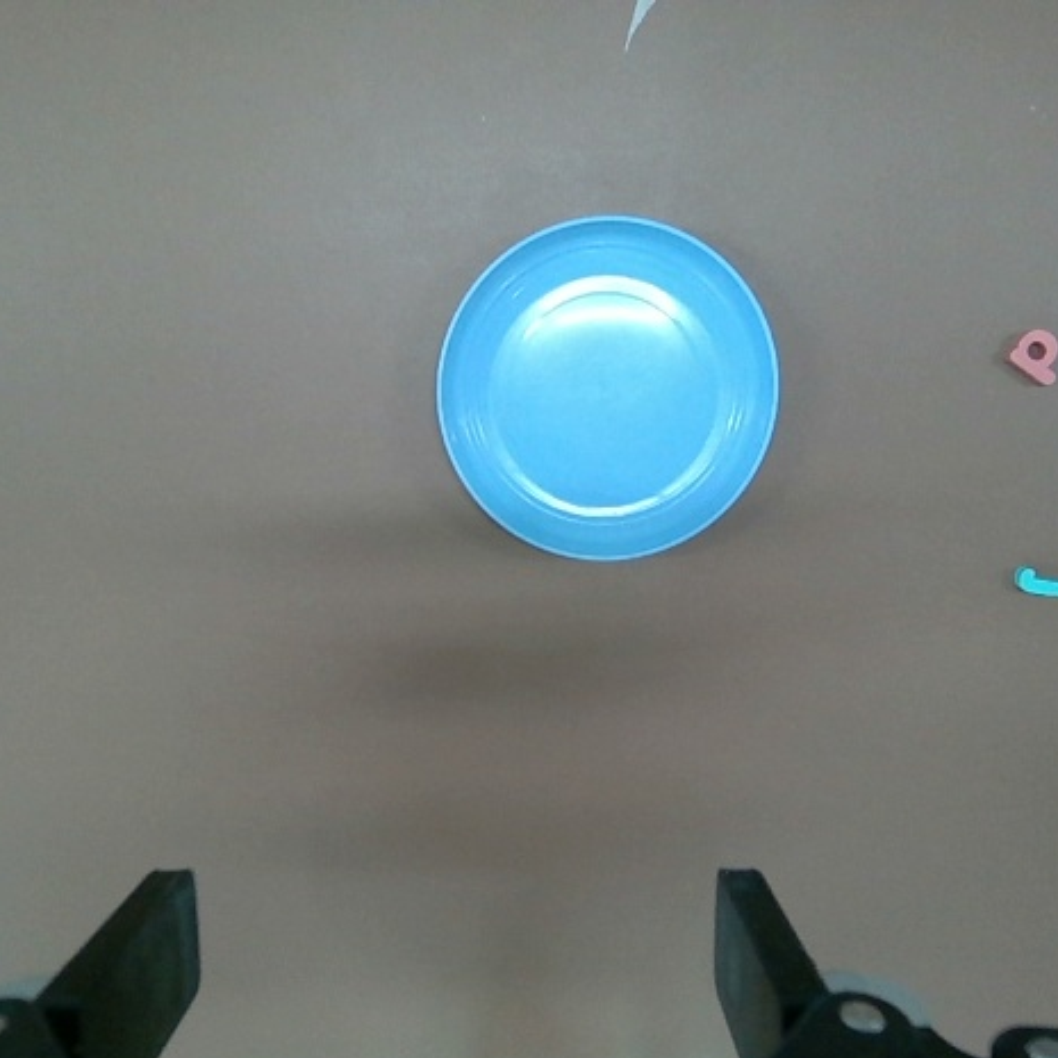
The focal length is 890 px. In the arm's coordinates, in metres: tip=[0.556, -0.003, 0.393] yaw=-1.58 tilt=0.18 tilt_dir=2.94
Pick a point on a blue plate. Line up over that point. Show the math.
Blue plate: pixel (606, 376)
Spot straight below the gripper: (519, 489)
Error right in the picture ≈ 0.052 m
Error up in the picture ≈ 0.066 m
Picture right, in the arm's axes = (cos(yaw), sin(yaw)) = (cos(-1.58), sin(-1.58)) = (-0.009, -1.000)
Picture up, in the arm's axes = (-sin(yaw), cos(yaw)) = (1.000, -0.009)
Move = error right × picture right + error up × picture up = 0.052 × (-0.009, -1.000) + 0.066 × (1.000, -0.009) = (0.066, -0.053) m
Target = tip + move = (0.556, -0.003) + (0.066, -0.053) = (0.622, -0.056) m
Length of the move = √(0.066² + (-0.053)²) = 0.085 m
Lined up to begin with (within 0.02 m)? 0.085 ≥ 0.02, so no
